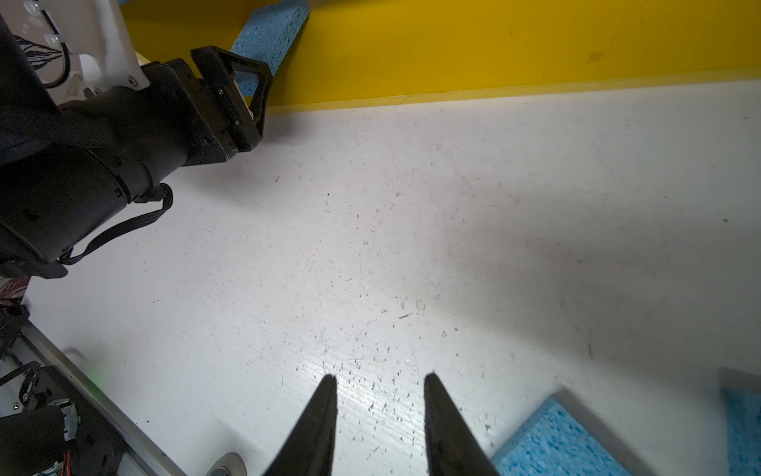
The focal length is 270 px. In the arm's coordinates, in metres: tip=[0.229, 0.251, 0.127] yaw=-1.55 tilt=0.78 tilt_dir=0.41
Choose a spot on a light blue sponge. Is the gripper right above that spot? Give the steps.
Light blue sponge: pixel (273, 25)
Spot straight below the gripper: (432, 343)
Gap right in the picture ≈ -0.150 m
Gap up in the picture ≈ 0.303 m
Picture right, in the arm's axes = (cos(yaw), sin(yaw)) = (cos(-1.55), sin(-1.55)) = (0.021, -1.000)
Picture up, in the arm's axes = (-sin(yaw), cos(yaw)) = (1.000, 0.021)
Move = gap right × picture right + gap up × picture up = -0.150 × (0.021, -1.000) + 0.303 × (1.000, 0.021) = (0.300, 0.156) m
Goal = tip + move = (0.229, 0.251) + (0.300, 0.156) = (0.529, 0.407) m
Length of the move = √(0.300² + 0.156²) = 0.338 m
Lined up (within 0.02 m)? 0.338 ≥ 0.02, so no
